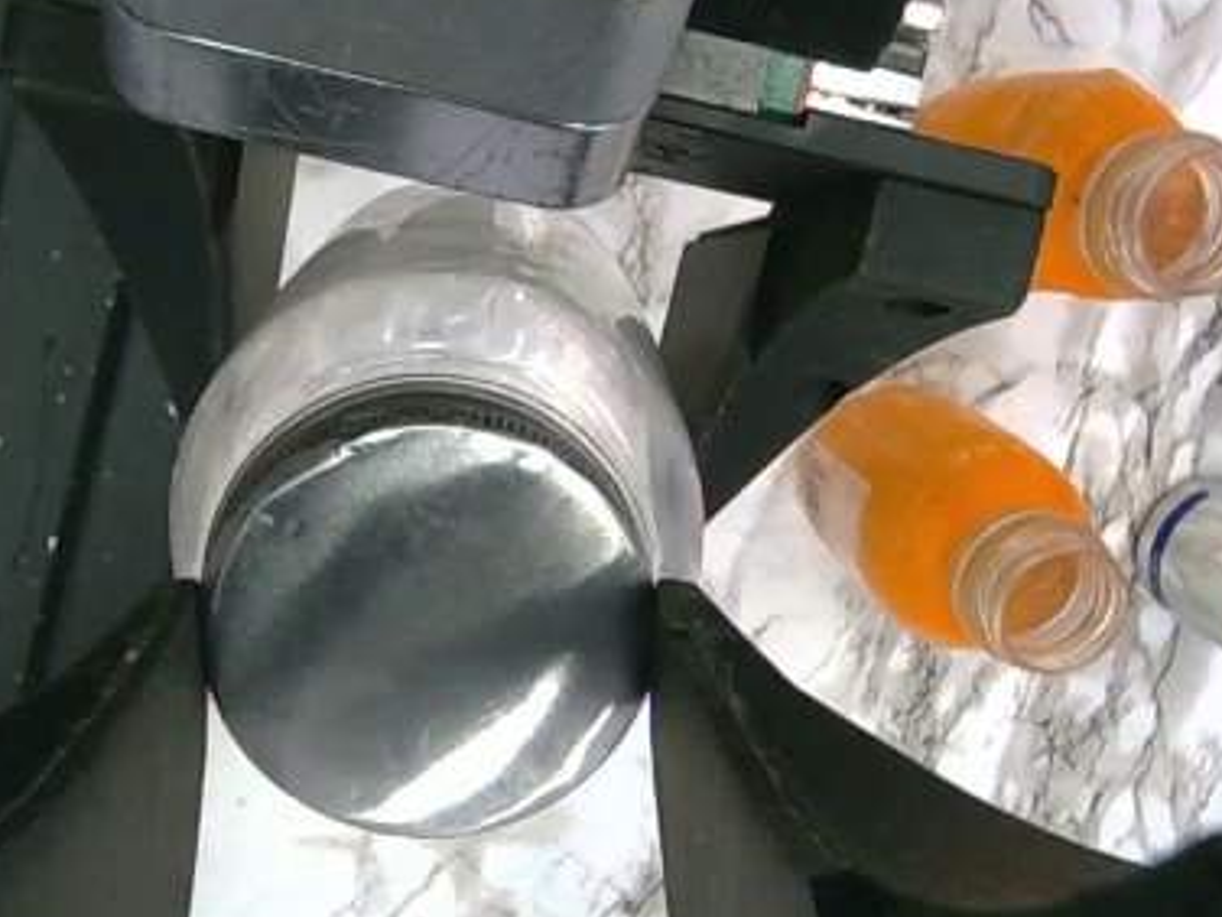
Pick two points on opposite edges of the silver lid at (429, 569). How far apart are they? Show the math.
Actual span ≈ 4.9 cm
Opposite edges: (429, 398), (429, 837)
Span in pixels = 837 - 398 = 439 px
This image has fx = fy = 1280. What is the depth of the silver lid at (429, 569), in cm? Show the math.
Distance from the camera = focal length * actual span / span in pixels = 1280 * 4.9 / 439 = 14.3 cm
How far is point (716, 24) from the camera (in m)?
0.10
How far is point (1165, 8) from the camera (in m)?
0.39
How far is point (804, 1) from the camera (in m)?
0.09
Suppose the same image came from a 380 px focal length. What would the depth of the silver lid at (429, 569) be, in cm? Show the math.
Distance from the camera = focal length * actual span / span in pixels = 380 * 4.9 / 439 = 4.2 cm
